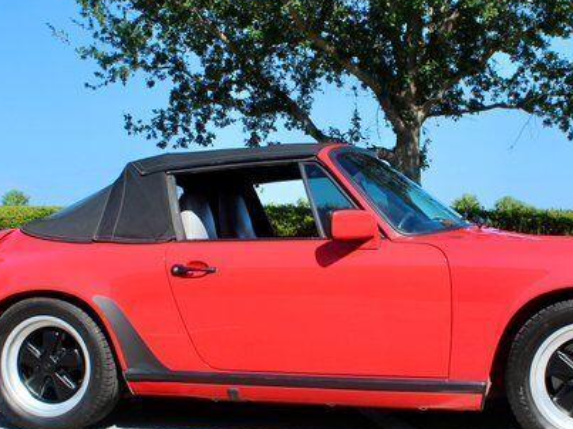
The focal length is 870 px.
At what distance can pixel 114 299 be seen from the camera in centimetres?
486

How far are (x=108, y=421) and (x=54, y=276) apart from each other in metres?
1.01

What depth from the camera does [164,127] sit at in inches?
641

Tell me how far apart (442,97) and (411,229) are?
1082 cm

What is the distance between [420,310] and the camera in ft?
14.2

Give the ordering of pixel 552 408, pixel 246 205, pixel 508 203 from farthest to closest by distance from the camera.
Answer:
pixel 508 203
pixel 246 205
pixel 552 408

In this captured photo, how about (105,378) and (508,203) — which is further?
(508,203)

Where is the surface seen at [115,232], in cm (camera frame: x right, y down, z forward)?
(-99, 10, 506)

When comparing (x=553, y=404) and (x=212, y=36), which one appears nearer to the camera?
(x=553, y=404)

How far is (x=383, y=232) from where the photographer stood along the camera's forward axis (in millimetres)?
4535

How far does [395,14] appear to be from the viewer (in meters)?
11.9

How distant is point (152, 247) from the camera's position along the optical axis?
491 cm

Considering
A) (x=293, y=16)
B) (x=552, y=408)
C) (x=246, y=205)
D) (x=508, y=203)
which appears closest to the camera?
(x=552, y=408)

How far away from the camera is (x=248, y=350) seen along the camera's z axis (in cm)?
461

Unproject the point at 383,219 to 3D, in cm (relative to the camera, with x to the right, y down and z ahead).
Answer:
(51, 3, 458)

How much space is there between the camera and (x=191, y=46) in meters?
14.9

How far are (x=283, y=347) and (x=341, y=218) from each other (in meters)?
0.78

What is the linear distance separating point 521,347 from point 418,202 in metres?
1.13

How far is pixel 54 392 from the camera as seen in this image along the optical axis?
5106mm

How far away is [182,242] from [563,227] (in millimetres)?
9611

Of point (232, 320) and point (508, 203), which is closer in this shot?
point (232, 320)

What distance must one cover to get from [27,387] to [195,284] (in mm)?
1279

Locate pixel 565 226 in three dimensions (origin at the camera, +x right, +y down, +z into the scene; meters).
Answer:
(4.28, 0.19, 13.17)
